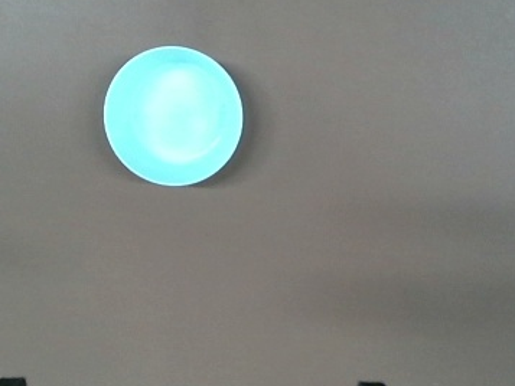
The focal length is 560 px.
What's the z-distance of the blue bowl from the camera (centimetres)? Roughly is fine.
It's roughly 52 cm from the lens.
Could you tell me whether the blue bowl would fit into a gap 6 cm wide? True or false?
False
